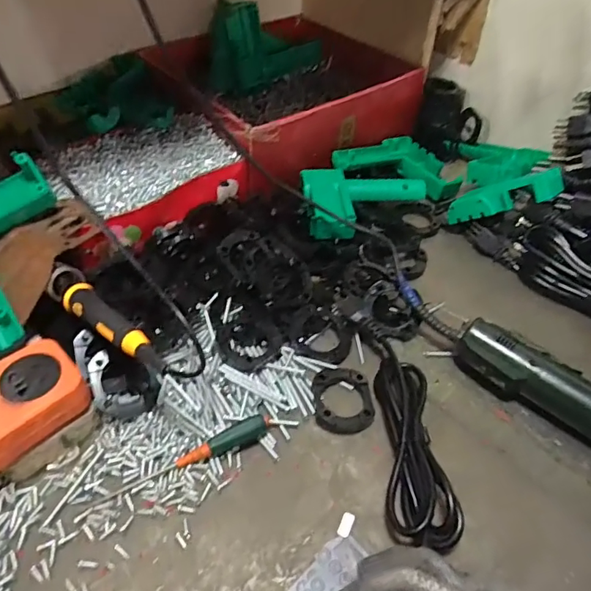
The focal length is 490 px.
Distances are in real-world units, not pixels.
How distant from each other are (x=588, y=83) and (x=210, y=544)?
2.013 ft

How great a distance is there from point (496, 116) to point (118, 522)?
2.176 feet

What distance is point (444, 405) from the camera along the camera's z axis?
0.425 m

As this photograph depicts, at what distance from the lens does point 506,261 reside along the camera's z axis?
54.8 cm

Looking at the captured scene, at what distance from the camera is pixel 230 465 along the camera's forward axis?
0.380 metres

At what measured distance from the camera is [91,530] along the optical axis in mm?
343

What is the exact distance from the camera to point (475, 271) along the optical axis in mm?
551

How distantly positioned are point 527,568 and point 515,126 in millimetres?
548

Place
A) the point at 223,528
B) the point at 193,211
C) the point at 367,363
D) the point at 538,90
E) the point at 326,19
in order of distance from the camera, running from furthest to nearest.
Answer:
the point at 326,19
the point at 538,90
the point at 193,211
the point at 367,363
the point at 223,528

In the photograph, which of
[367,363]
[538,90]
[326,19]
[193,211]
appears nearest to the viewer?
[367,363]

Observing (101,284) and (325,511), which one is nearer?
(325,511)

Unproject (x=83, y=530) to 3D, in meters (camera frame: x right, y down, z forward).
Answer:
(-0.149, 0.165, 0.343)

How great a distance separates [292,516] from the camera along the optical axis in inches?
14.08

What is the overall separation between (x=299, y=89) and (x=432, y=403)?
0.512m

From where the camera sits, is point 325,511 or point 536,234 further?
point 536,234

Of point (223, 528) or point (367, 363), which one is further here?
point (367, 363)

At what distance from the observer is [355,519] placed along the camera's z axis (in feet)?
1.170

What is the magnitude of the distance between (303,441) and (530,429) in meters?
0.190

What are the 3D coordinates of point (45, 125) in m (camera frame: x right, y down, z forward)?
(-0.331, -0.226, 0.648)

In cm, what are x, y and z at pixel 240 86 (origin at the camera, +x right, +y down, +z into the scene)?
(-8.0, -30.5, 71.6)

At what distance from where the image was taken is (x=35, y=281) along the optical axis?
0.403 meters

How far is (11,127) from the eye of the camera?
60.8 cm

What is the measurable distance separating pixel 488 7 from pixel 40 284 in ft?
2.000
